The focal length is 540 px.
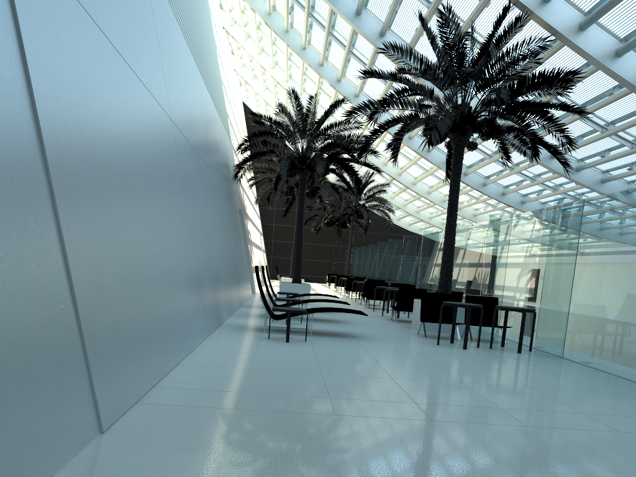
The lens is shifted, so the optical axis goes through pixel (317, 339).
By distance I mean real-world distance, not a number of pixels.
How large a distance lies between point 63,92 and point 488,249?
9681mm

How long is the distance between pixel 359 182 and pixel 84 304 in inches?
638

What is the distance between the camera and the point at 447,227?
1220cm

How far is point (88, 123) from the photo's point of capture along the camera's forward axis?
4232mm

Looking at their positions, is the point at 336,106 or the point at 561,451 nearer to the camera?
the point at 561,451

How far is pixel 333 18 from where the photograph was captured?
62.4 ft

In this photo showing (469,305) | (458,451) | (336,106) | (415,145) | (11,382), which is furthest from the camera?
(415,145)

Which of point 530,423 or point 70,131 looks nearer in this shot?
point 70,131

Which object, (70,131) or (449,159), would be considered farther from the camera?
(449,159)

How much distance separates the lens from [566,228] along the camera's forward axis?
8937mm

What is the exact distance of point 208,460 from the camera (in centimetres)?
326

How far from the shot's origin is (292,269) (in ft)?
77.1

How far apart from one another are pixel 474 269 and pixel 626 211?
6114 mm

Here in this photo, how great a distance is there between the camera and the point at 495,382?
6523 millimetres

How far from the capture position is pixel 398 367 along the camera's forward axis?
7.03 meters

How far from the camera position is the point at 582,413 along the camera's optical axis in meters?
5.26

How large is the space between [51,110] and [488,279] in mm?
9968

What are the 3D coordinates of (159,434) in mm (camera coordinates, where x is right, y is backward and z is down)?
(-1073, -3663, 644)

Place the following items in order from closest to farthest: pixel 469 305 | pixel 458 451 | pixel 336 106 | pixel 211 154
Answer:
pixel 458 451 → pixel 469 305 → pixel 211 154 → pixel 336 106

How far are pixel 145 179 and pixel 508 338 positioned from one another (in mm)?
8311

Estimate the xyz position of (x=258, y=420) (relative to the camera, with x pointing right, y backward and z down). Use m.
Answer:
(-0.46, -4.16, 0.63)

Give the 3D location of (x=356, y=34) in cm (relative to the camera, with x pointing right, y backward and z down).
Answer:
(129, -1829, -1030)

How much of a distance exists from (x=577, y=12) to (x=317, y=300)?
806 centimetres
